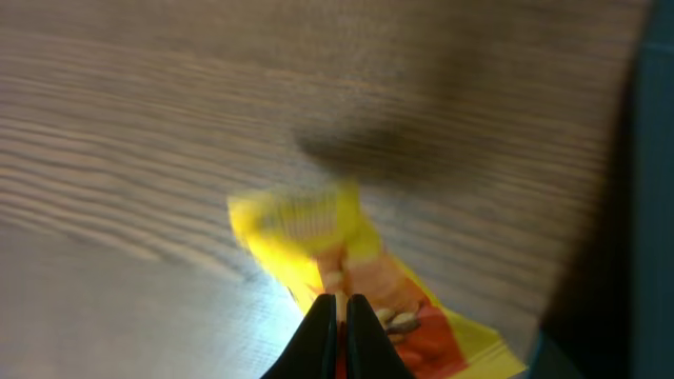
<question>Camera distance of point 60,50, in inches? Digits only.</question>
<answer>9.0</answer>
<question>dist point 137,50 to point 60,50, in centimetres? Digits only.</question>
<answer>5.8</answer>
